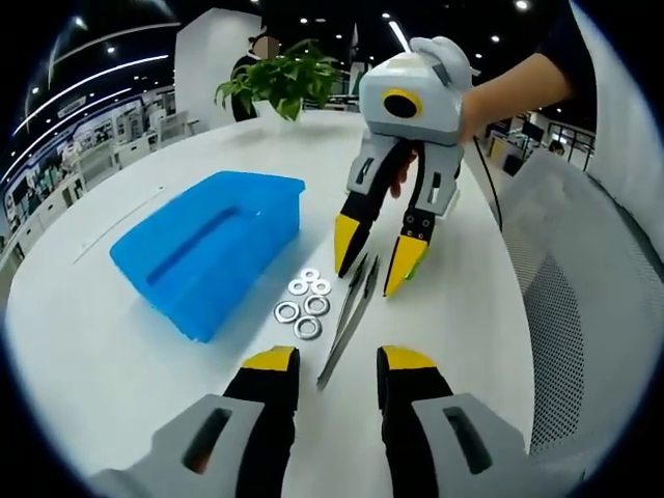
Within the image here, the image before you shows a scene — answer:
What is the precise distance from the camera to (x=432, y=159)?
0.148 metres

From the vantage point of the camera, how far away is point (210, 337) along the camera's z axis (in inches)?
4.95

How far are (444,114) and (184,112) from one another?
9.834 ft

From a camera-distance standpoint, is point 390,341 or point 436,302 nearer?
point 390,341

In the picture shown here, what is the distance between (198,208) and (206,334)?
0.150 meters

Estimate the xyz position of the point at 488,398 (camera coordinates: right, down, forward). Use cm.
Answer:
(10.4, 10.3, 9.6)

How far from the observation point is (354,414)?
0.323 ft

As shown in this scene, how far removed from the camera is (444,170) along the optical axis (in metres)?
0.144

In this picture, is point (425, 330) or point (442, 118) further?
point (425, 330)

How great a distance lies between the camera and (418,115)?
0.121 meters

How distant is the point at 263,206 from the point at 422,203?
170 millimetres

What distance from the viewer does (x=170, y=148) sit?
25.32 inches

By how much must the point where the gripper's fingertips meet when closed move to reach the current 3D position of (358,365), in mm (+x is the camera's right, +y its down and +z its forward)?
(10, 14, 8)

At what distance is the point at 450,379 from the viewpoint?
0.370 ft

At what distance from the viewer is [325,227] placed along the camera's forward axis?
237 mm

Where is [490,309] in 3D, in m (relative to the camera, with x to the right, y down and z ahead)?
(0.138, 0.054, 0.156)

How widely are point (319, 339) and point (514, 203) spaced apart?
0.381 metres

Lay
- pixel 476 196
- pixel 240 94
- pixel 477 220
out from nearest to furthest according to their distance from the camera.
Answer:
pixel 477 220 < pixel 476 196 < pixel 240 94

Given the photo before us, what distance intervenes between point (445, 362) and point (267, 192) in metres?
0.228

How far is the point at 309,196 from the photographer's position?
29.3 cm

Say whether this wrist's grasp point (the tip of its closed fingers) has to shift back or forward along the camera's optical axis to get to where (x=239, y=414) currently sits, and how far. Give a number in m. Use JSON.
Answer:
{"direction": "back", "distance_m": 0.064}

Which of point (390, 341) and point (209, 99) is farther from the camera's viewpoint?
point (209, 99)

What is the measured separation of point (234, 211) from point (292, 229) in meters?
0.094

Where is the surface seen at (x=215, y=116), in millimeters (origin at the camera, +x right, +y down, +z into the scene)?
(-1615, -1774, 2196)

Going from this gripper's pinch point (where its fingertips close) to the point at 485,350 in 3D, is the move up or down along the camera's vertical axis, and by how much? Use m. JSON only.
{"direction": "down", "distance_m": 0.019}

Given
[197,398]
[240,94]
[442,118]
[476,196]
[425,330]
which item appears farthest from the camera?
[240,94]

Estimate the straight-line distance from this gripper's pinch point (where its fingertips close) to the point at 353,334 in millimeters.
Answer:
27
